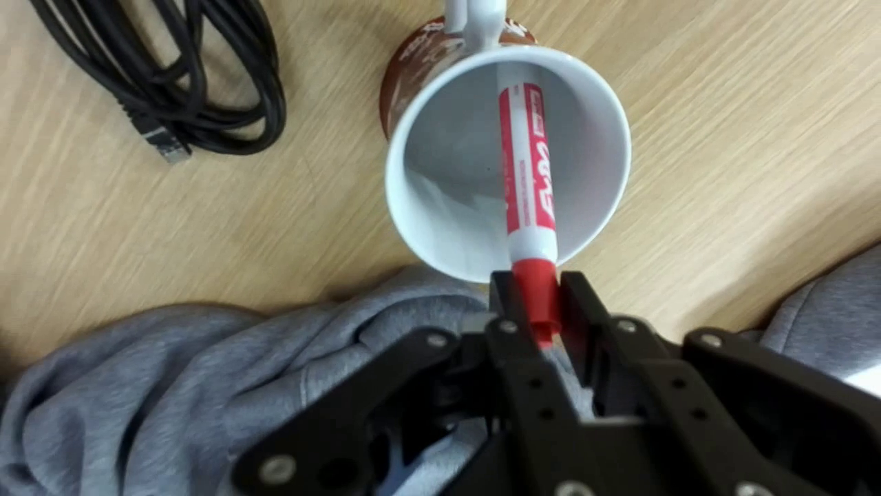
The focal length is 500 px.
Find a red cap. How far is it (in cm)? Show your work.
Location: (536, 289)
Edge pixels: (530, 258), (555, 334)
Apparent span = √((555 − 530)² + (334 − 258)²) = 80 px
Physical span ≈ 2.6 cm
Distance from the camera = focal length × physical span ÷ apparent span = 500 × 2.6 ÷ 80 = 16.2 cm
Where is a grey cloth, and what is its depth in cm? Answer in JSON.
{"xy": [171, 399], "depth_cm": 27.0}
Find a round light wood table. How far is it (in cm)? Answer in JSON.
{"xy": [310, 206], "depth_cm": 27.9}
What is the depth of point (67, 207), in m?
0.261
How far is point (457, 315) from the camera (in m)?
0.280
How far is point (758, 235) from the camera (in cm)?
33.6
